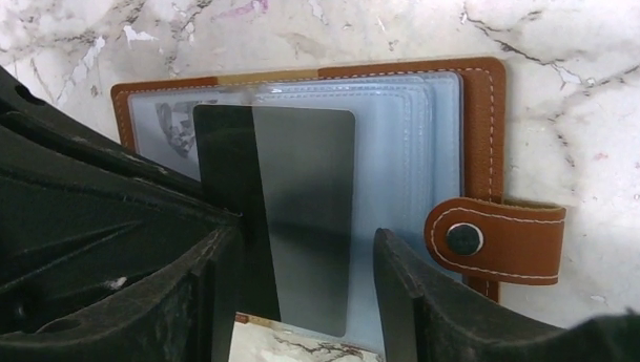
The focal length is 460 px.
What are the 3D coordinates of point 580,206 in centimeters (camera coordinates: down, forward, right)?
(0.7, 12.6, 7.3)

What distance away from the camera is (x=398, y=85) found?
13.5cm

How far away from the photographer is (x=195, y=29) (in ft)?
0.58

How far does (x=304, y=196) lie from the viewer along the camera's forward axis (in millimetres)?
155

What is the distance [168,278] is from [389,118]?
7.7 cm

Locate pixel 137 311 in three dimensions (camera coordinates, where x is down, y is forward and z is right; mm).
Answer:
(23, 81, -33)

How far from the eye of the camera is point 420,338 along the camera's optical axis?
83 mm

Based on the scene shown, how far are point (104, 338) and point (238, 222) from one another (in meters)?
0.10

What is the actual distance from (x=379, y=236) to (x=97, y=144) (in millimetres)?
94

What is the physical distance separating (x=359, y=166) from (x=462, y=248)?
0.04 metres

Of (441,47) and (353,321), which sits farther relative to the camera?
(353,321)

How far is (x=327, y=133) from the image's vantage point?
14.6 cm

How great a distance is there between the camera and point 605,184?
121 millimetres

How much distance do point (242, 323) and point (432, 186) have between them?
113 millimetres

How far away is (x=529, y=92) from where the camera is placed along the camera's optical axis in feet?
0.41

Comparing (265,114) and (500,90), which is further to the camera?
(265,114)

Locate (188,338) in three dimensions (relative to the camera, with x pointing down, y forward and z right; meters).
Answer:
(0.033, 0.096, -0.028)

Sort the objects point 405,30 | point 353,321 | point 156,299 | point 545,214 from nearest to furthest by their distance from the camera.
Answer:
point 156,299, point 545,214, point 405,30, point 353,321

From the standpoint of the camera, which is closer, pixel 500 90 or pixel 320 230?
pixel 500 90

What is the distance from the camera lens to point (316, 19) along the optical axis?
151 millimetres

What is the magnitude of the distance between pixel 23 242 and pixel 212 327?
67 mm

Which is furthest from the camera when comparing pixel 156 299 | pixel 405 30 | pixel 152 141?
pixel 152 141

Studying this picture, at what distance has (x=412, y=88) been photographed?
133 millimetres
